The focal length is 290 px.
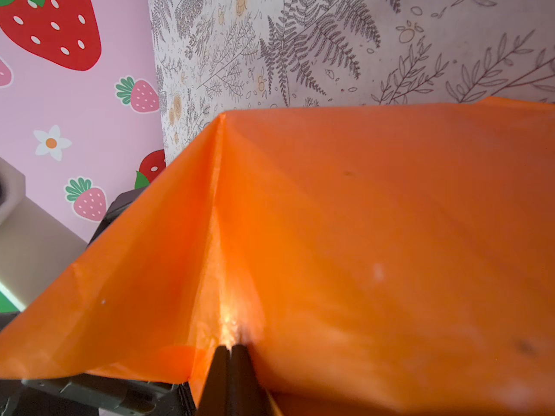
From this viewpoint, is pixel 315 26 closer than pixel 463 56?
No

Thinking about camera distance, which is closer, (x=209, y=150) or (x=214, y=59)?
(x=209, y=150)

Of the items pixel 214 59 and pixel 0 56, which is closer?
pixel 214 59

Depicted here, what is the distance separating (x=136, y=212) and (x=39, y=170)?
0.593 metres

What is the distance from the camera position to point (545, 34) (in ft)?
0.423

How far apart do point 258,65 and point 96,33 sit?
18.31 inches

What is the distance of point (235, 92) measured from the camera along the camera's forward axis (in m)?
0.317

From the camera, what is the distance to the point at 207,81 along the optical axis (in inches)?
14.53

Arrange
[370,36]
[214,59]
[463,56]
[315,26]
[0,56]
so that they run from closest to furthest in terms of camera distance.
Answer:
1. [463,56]
2. [370,36]
3. [315,26]
4. [214,59]
5. [0,56]

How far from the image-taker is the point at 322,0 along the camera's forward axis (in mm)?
206

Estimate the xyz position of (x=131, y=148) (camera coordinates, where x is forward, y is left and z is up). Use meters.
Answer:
(0.594, 0.323, 0.123)

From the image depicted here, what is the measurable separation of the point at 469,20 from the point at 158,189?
0.157m

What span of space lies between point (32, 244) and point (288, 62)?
0.218m

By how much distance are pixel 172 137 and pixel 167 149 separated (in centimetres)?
4.6

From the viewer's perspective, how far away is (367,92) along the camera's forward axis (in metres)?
0.192

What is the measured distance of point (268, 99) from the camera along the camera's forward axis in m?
0.272

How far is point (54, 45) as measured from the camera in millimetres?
481

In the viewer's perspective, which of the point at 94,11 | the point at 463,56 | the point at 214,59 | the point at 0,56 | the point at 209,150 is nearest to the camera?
the point at 209,150

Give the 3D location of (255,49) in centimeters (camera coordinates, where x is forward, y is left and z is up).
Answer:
(27.6, 2.2, 14.3)

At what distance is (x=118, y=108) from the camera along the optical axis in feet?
1.859

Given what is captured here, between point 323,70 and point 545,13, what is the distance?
11.5 centimetres

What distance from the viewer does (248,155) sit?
0.078 m

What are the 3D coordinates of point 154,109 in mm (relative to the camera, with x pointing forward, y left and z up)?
(611, 278, 208)
